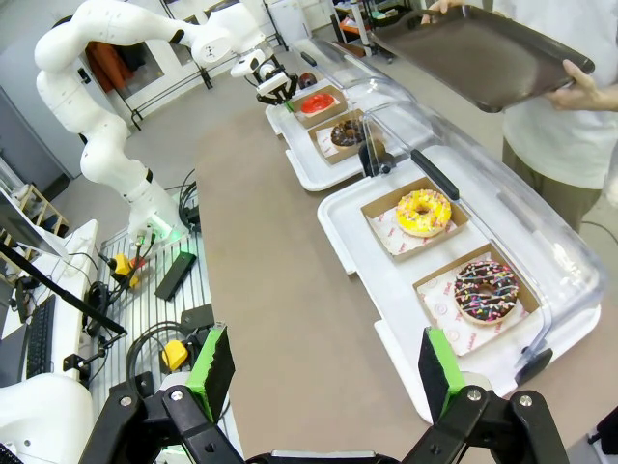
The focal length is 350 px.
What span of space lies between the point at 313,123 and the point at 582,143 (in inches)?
25.25

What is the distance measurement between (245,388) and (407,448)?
26.2 centimetres

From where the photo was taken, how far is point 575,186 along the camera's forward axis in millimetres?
570

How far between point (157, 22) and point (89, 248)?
31.36 inches

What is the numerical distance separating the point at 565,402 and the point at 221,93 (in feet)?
11.918

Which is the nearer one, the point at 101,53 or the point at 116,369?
the point at 116,369

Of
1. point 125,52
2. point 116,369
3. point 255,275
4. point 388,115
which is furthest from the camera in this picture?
point 125,52

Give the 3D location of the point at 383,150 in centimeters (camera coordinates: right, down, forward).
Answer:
(13.8, -16.6, 62.8)

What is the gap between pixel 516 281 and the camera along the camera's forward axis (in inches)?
16.76

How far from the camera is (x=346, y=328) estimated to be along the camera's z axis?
51.9 centimetres

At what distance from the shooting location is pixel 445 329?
0.456m

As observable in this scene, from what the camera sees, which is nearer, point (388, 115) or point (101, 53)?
point (388, 115)

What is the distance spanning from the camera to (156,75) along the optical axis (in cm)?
350.2

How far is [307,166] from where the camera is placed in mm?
773

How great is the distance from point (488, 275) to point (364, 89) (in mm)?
378

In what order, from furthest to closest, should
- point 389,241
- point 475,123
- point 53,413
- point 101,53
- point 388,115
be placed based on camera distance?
point 101,53 > point 475,123 > point 389,241 > point 388,115 > point 53,413

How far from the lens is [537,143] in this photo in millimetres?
594

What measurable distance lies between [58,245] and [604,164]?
157.3 centimetres

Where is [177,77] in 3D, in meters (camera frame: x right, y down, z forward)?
(-1.560, -1.897, 3.611)

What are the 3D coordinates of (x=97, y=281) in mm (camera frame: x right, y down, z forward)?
(-686, 137, 978)

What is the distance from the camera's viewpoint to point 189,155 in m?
2.659

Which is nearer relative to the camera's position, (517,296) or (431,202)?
(517,296)

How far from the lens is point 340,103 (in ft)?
2.838
